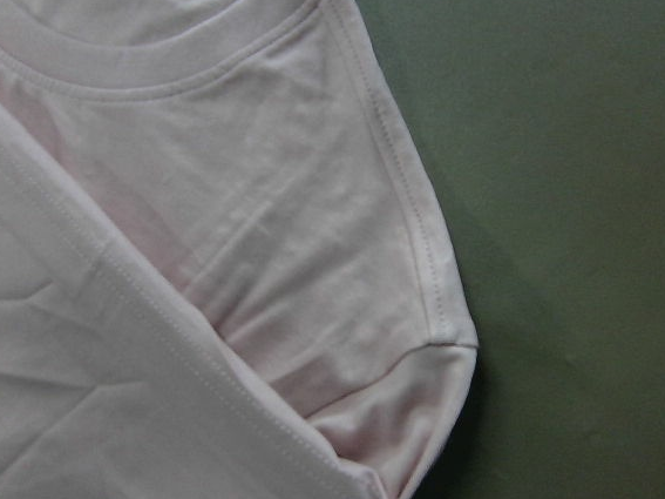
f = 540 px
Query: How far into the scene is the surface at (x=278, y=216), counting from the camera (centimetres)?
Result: Approximately 18.5 centimetres
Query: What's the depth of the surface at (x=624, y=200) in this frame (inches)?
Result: Approximately 6.8 inches
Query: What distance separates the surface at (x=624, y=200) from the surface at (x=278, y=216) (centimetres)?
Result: Approximately 11.3 centimetres
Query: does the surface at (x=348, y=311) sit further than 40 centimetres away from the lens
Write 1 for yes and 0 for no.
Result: 0
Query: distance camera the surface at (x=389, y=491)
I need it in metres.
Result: Approximately 0.158 metres
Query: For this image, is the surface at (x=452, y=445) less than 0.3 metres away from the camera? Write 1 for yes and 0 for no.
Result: 1
